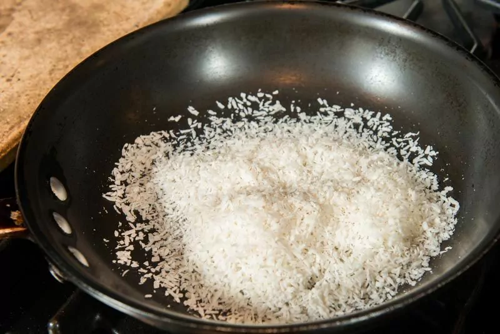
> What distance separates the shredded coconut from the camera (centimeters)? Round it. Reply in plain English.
The depth is 38 cm.
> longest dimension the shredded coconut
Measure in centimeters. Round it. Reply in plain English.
Looks like 17 cm.
